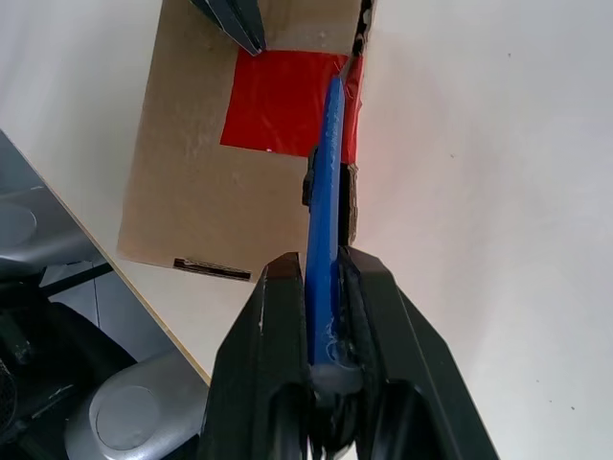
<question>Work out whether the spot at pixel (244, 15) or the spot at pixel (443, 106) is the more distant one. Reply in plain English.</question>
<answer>The more distant is the spot at pixel (443, 106).</answer>
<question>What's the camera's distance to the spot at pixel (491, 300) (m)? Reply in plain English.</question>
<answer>0.195m from the camera.</answer>
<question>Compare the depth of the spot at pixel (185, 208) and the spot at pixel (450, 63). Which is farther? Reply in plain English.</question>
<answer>The spot at pixel (450, 63) is the more distant one.</answer>
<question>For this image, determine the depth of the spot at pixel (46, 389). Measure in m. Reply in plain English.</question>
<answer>0.353m, roughly.</answer>
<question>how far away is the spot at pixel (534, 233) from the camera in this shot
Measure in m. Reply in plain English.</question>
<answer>That's 0.194m.</answer>
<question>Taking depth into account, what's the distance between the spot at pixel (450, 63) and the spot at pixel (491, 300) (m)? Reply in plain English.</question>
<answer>It comes to 0.129m.</answer>
